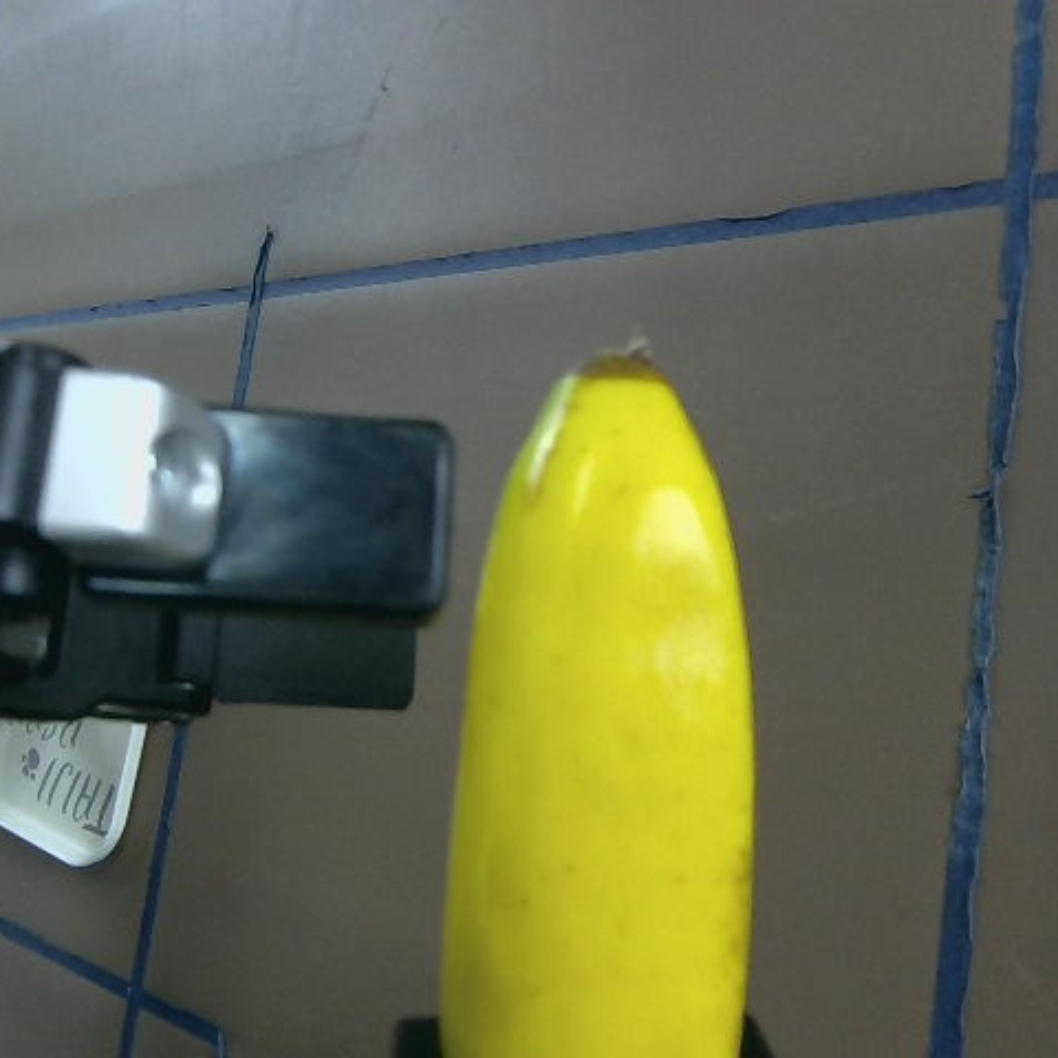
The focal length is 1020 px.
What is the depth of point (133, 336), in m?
0.66
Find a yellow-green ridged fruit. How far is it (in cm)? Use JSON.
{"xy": [598, 915], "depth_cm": 11.5}
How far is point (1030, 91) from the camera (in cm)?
36.6
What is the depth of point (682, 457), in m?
0.13
